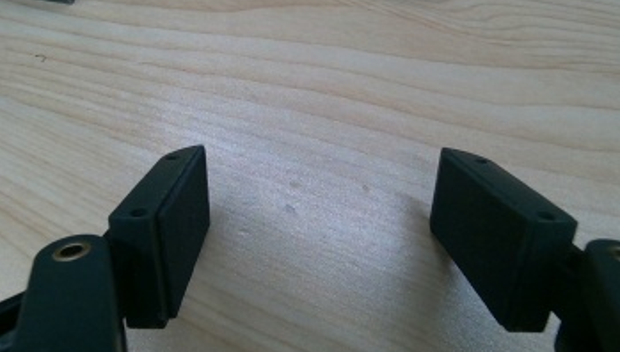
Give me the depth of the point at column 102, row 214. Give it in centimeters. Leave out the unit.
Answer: 10.5
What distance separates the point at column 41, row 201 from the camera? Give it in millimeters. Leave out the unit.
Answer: 106
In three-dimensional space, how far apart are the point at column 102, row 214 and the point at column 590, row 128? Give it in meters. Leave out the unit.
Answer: 0.152
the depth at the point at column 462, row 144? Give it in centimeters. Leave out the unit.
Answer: 12.2
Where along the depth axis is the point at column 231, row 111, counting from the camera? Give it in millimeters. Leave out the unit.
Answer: 123
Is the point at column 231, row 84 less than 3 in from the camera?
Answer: no
